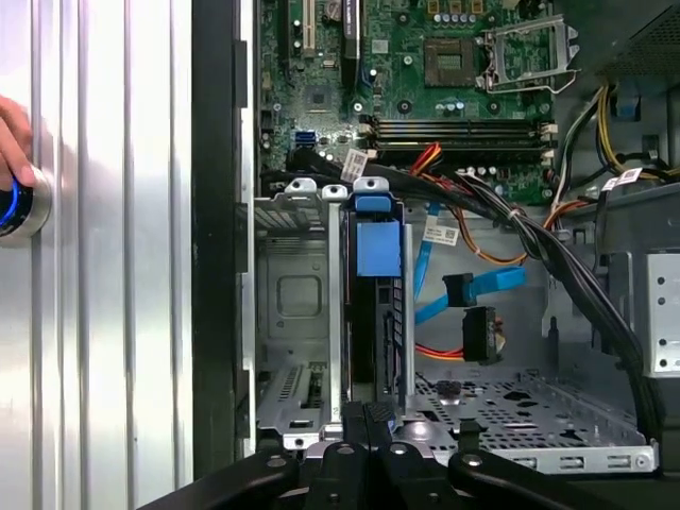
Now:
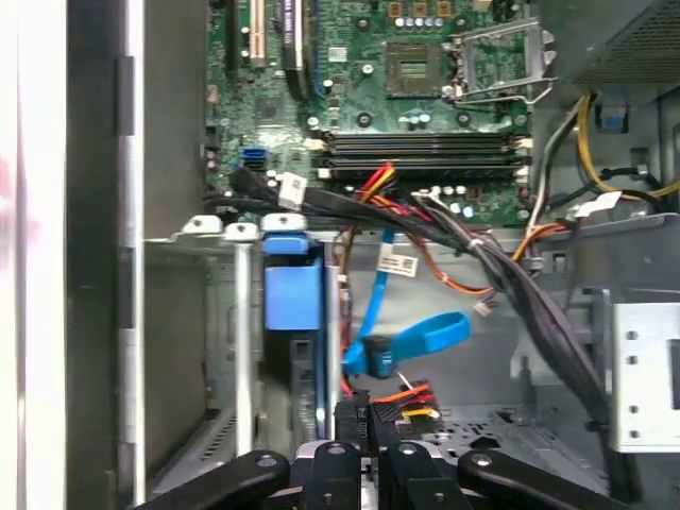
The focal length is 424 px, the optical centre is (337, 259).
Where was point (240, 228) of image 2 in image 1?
[333, 190]
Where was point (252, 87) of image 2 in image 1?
[302, 75]
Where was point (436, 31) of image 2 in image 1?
[468, 26]
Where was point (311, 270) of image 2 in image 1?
[395, 225]
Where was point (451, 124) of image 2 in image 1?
[482, 112]
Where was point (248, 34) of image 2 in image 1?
[300, 27]
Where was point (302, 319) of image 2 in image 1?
[387, 267]
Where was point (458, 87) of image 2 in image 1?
[489, 78]
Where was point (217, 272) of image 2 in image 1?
[268, 245]
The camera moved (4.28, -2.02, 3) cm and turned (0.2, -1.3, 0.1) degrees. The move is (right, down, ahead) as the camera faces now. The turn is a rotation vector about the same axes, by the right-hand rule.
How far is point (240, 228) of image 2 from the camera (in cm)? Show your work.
Same point in image 1: (333, 190)
Lens distortion: small
Corrected for the turn = (333, 190) rotated by (-0.2, 1.3, -0.1) degrees = (343, 192)
Parallax in x = 343 - 240 = 103 px
Pixels from centre = 343 - 337 = 6 px
Depth = (focal length * move right - pixels from centre * move ahead) / parallax = (424 * 4.28 - 6 * 3) / 103 = (1814.72 - 18) / 103 = 1796.72 / 103 = 17.4 cm
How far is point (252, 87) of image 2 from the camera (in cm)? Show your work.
Same point in image 1: (302, 75)
Lens distortion: small
Corrected for the turn = (302, 75) rotated by (-0.2, 1.3, -0.1) degrees = (311, 77)
Parallax in x = 311 - 252 = 59 px
Pixels from centre = 311 - 337 = -26 px
Depth = (focal length * move right - pixels from centre * move ahead) / parallax = (424 * 4.28 - (-26) * 3) / 59 = (1814.72 - (-78)) / 59 = 1892.72 / 59 = 32.1 cm
